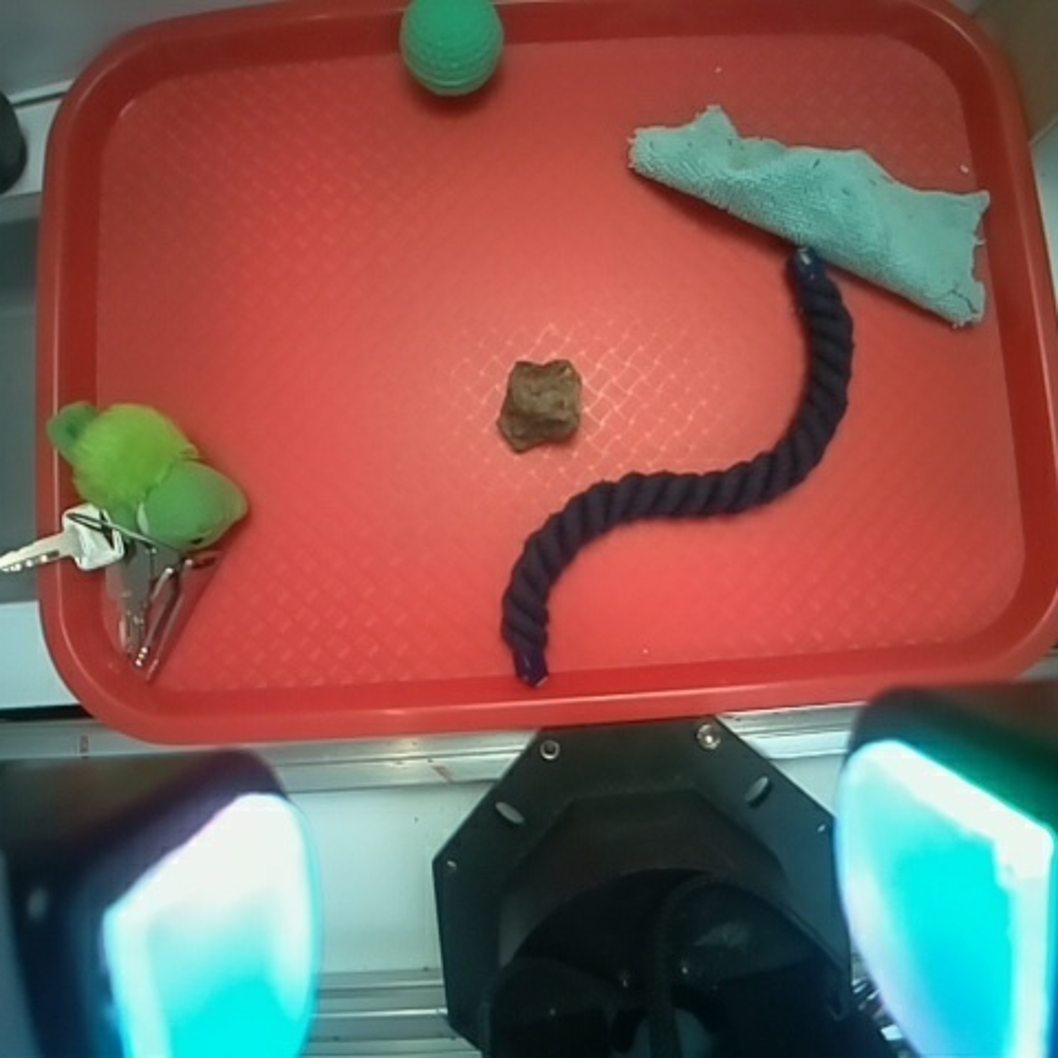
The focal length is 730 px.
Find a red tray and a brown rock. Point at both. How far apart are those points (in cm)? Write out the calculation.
Red tray: pixel (1028, 331), depth ≈ 28.8 cm
Brown rock: pixel (543, 404), depth ≈ 28.5 cm
Difference in the image plane ≈ 20.1 cm
Depth difference = 28.8 − 28.5 = 0.3 cm
Straight-line distance = √(difference in the image plane² + depth difference²) = √(20.1² + 0.3²) = 20.1 cm
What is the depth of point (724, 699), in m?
0.274
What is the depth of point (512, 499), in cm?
29.9
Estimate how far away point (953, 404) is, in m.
0.301
